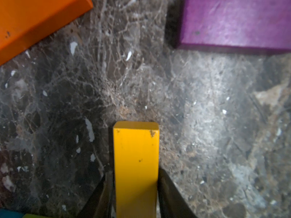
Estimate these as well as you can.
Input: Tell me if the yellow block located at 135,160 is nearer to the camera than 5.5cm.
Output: No.
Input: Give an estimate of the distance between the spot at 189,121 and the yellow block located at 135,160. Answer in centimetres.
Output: About 4.5cm.
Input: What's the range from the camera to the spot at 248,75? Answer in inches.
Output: About 3.3in.
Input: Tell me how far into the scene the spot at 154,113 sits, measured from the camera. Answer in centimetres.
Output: About 8.9cm.
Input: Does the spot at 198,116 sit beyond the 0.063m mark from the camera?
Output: Yes.
